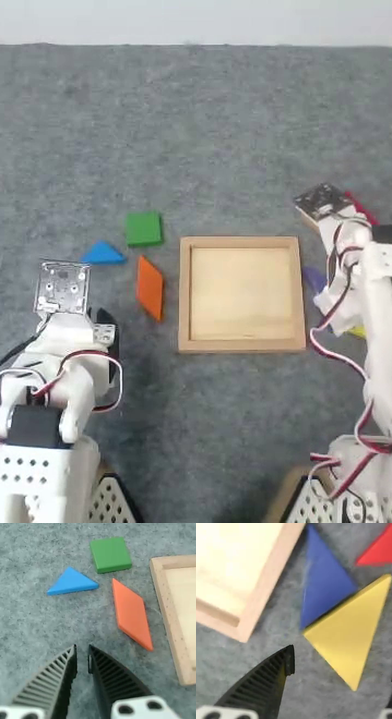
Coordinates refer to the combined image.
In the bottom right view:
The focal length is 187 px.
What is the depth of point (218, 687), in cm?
16.8
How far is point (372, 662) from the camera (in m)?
0.15
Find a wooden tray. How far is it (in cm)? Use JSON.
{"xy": [262, 588], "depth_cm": 12.0}
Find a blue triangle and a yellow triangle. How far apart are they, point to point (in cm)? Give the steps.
Blue triangle: at (323, 580), depth ≈ 11.9 cm
Yellow triangle: at (351, 634), depth ≈ 13.0 cm
Offset in the image plane ≈ 4.1 cm
Depth offset = 13.0 - 11.9 = 1.1 cm
Straight-line distance = √(offset in the image plane² + depth offset²) = √(4.1² + 1.1²) = 4.2 cm
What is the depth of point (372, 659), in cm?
15.1
